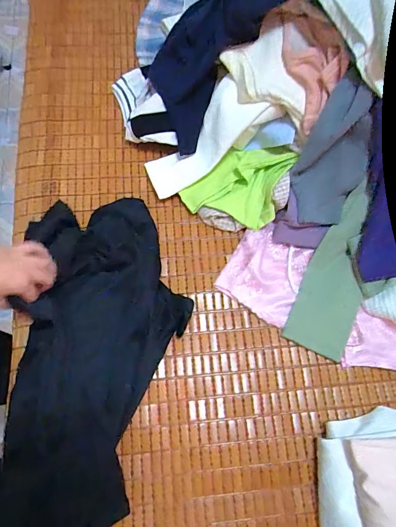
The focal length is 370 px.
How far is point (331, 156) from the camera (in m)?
0.541
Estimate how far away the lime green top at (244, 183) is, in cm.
62.3
